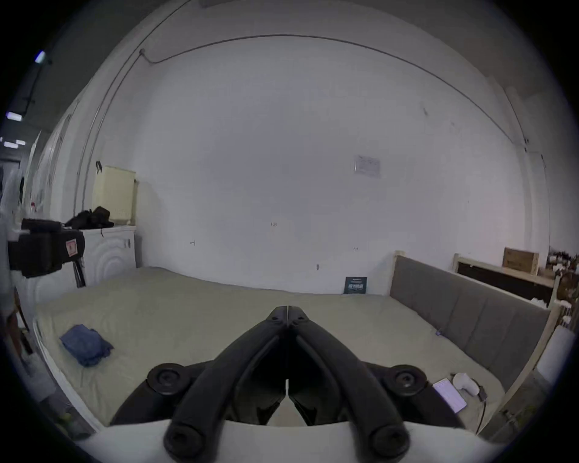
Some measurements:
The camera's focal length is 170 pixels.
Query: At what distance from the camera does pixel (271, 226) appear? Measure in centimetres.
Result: 121.6 centimetres
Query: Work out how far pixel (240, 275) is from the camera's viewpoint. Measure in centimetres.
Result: 122.8 centimetres
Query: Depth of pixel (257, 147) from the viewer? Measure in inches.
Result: 46.8 inches
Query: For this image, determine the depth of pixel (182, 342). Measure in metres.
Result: 0.481 metres
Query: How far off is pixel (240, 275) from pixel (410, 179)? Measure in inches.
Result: 62.4 inches
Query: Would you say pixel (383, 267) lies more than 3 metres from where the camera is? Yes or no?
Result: No
